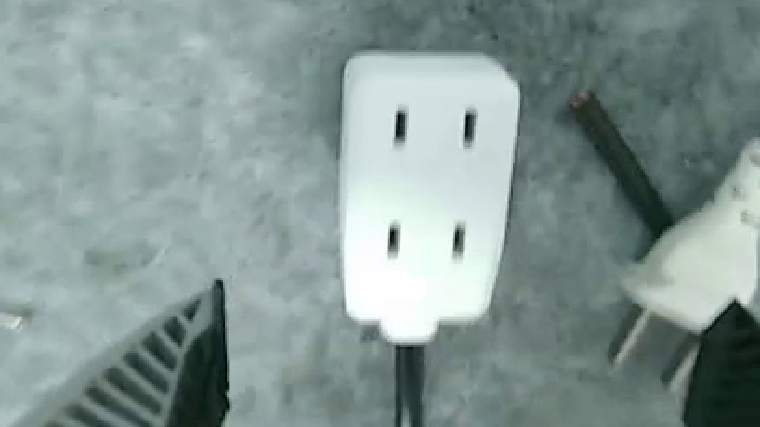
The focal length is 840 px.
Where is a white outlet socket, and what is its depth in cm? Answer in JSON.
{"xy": [428, 188], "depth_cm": 12.7}
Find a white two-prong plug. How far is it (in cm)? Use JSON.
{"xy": [701, 264], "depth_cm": 14.9}
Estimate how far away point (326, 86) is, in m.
0.15
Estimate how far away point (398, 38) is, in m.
0.15
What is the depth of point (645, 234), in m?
0.16
